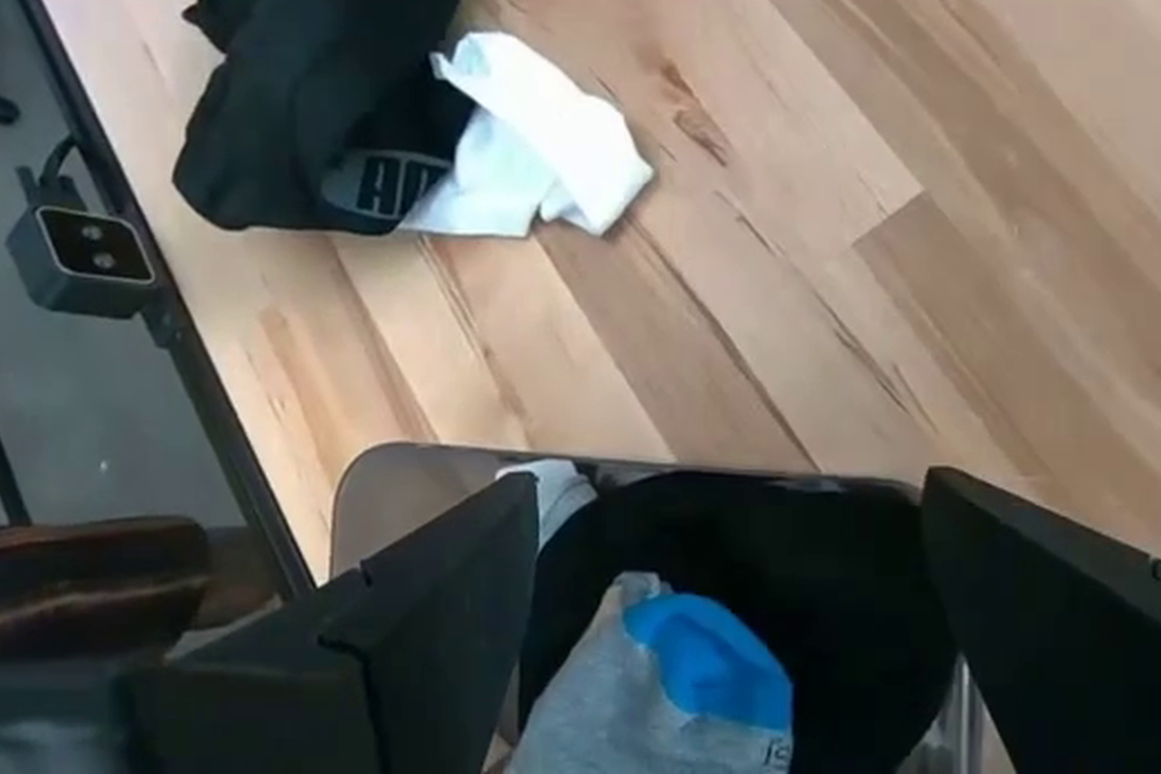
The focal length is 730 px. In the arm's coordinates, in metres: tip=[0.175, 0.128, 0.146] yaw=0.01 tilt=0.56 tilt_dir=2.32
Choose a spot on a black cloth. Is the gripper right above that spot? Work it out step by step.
Black cloth: at (325, 92)
Going straight down, the gripper lands at: (882, 444)
Error right in the picture ≈ -0.200 m
Error up in the picture ≈ 0.134 m
Picture right, in the arm's axes = (cos(yaw), sin(yaw)) = (cos(0.01), sin(0.01)) = (1.000, 0.010)
Picture up, in the arm's axes = (-sin(yaw), cos(yaw)) = (-0.010, 1.000)
Move = error right * picture right + error up * picture up = -0.200 * (1.000, 0.010) + 0.134 * (-0.010, 1.000) = (-0.201, 0.132) m
Target = tip + move = (0.175, 0.128) + (-0.201, 0.132) = (-0.026, 0.260) m
Length of the move = sqrt((-0.201)^2 + 0.132^2) = 0.240 m
Lined up (within 0.02 m)? 0.240 >= 0.02, so no
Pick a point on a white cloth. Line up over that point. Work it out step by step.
White cloth: at (549, 157)
Going straight down, the gripper lands at: (882, 444)
Error right in the picture ≈ -0.123 m
Error up in the picture ≈ 0.110 m
Picture right, in the arm's axes = (cos(yaw), sin(yaw)) = (cos(0.01), sin(0.01)) = (1.000, 0.010)
Picture up, in the arm's axes = (-sin(yaw), cos(yaw)) = (-0.010, 1.000)
Move = error right * picture right + error up * picture up = -0.123 * (1.000, 0.010) + 0.110 * (-0.010, 1.000) = (-0.124, 0.109) m
Target = tip + move = (0.175, 0.128) + (-0.124, 0.109) = (0.051, 0.237) m
Length of the move = sqrt((-0.124)^2 + 0.109^2) = 0.165 m
Lined up before the move (within 0.02 m)? 0.165 >= 0.02, so no
